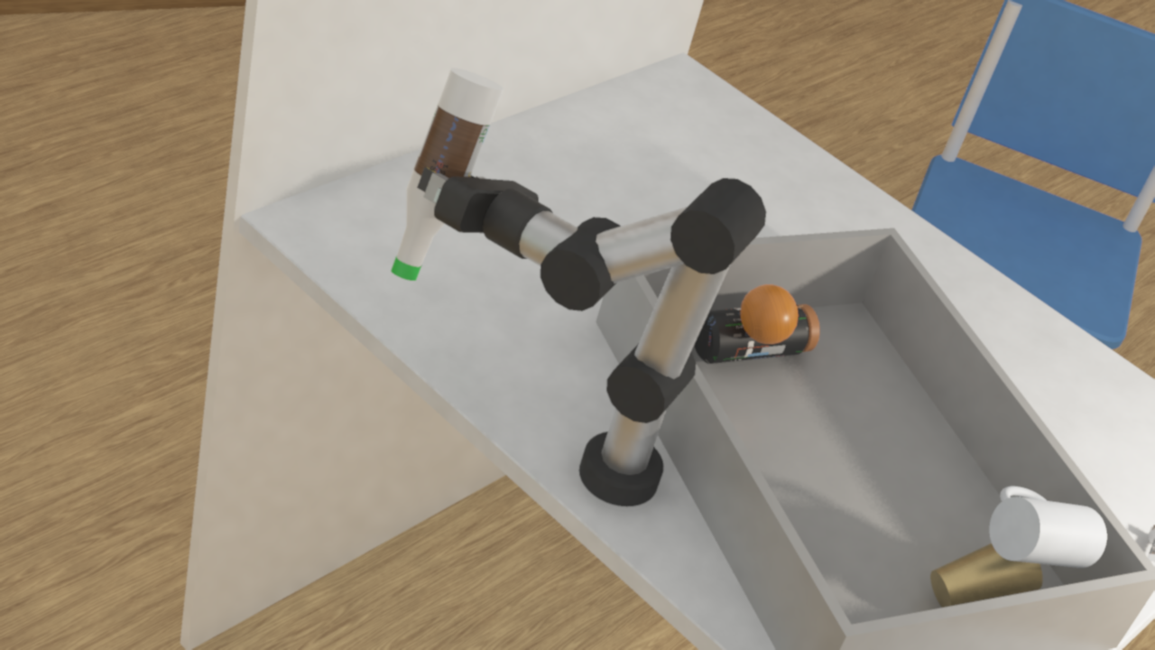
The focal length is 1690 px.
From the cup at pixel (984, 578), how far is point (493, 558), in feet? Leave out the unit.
4.2
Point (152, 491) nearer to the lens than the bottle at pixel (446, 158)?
no
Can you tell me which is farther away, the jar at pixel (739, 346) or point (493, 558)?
point (493, 558)
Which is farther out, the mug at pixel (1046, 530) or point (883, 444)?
point (883, 444)
